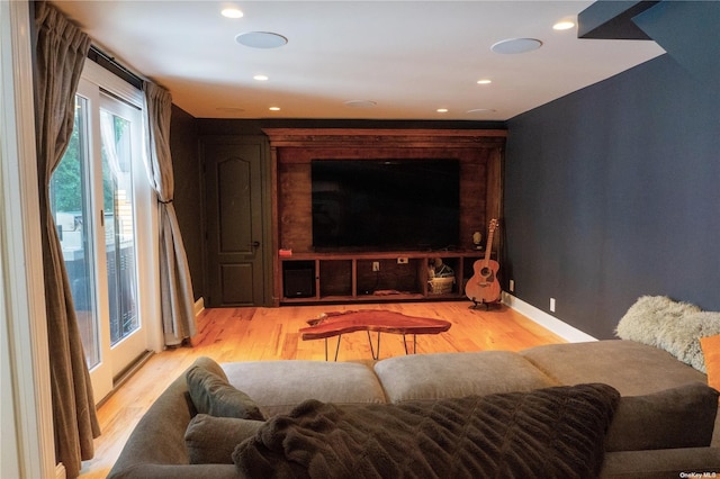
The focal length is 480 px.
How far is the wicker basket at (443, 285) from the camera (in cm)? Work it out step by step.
Endpoints: (428, 284), (454, 284)
Real size ≈ 32.7 cm
Size in pixels = 454 − 428 = 26 px
Distance = focal length × real size / size in pixels = 480 × 32.7 / 26 = 603.7 cm
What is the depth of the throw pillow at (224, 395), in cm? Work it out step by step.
Endpoints: (186, 379), (266, 418)
Real size ≈ 26.3 cm
Size in pixels = √((266 − 186)² + (418 − 379)²) = 89 px
Distance = focal length × real size / size in pixels = 480 × 26.3 / 89 = 141.8 cm
